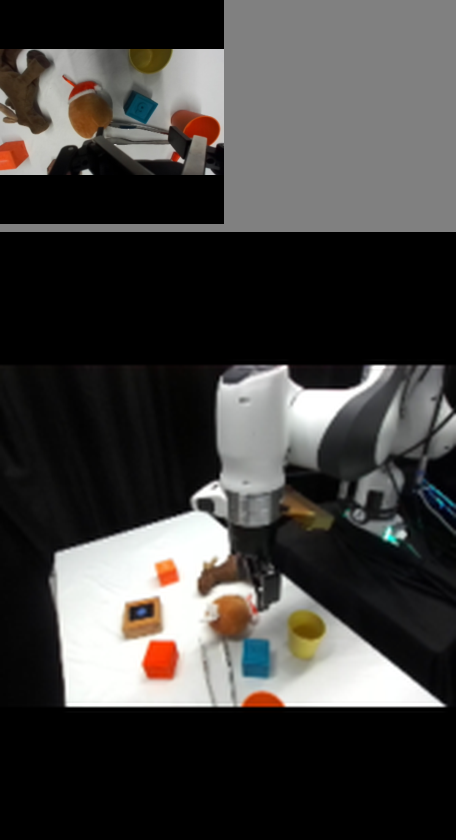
The estimated depth of the point at [33, 121] from the camera is 28.7 centimetres.
The point at [123, 82] has a depth from the camera of 30.6 centimetres.
The range from the camera to the red cap at [83, 87] is 27.6 centimetres.
Of the point at [54, 125] and the brown plush at [25, 90], the one farther from the camera is the point at [54, 125].
